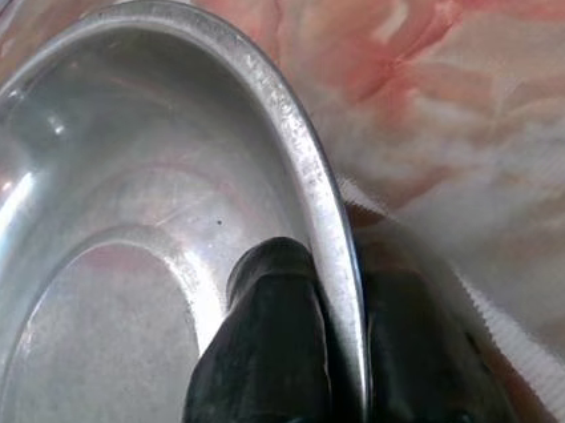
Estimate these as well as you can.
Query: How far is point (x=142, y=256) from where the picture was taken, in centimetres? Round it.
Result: The distance between the camera and point (x=142, y=256) comes out to 15cm.
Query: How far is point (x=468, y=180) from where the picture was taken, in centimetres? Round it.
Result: The distance between the camera and point (x=468, y=180) comes out to 12cm.
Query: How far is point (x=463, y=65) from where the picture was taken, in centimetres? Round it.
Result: The distance between the camera and point (x=463, y=65) comes out to 13cm.
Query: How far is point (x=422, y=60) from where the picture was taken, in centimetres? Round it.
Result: The distance between the camera and point (x=422, y=60) comes out to 14cm.
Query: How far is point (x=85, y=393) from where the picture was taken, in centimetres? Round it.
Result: The distance between the camera and point (x=85, y=393) comes out to 14cm.
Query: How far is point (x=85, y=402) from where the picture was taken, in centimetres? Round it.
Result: The distance between the camera and point (x=85, y=402) comes out to 14cm.
